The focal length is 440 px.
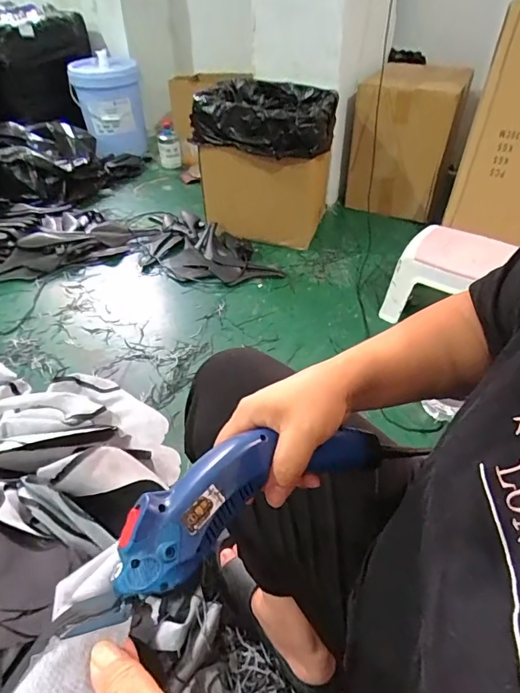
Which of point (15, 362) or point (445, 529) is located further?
point (15, 362)

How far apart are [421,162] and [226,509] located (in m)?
1.512

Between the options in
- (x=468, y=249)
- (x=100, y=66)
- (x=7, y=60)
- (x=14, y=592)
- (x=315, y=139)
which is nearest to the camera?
(x=14, y=592)

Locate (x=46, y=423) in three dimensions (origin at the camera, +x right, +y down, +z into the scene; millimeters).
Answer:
(-418, 152, 860)

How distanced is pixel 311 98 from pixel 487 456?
1487 millimetres

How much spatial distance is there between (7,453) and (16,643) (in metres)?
0.357

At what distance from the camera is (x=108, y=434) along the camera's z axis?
89.8cm

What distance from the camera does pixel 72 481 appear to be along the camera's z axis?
2.324ft

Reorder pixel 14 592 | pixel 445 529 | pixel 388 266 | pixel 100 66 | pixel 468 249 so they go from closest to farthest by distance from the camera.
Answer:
pixel 445 529 → pixel 14 592 → pixel 468 249 → pixel 388 266 → pixel 100 66

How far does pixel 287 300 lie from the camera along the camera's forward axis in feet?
4.146

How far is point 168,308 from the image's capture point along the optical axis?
4.099 ft

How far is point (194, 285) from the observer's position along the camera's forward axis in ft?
4.357

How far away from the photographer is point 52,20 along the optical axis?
1825 millimetres

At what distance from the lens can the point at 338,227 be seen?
1533mm

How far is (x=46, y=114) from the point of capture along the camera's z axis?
2.003 m

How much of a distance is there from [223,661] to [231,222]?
1.213m

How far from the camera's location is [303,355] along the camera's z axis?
3.646 ft

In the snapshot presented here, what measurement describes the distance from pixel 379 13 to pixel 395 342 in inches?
59.60

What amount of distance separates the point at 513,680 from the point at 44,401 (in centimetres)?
91.1

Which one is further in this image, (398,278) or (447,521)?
(398,278)

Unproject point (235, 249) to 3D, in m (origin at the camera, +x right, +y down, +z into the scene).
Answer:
(-0.079, -0.314, 1.422)

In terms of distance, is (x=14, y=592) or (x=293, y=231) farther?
(x=293, y=231)

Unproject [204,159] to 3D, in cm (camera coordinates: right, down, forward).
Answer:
(-17.7, -59.5, 139.4)
